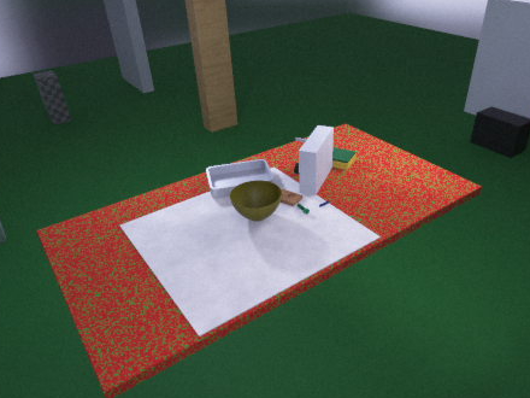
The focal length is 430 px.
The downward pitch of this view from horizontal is 33°.
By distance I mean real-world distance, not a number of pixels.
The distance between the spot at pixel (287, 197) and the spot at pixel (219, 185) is 21 cm.
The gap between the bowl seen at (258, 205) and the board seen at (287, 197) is 4 cm.
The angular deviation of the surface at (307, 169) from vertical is 0°.
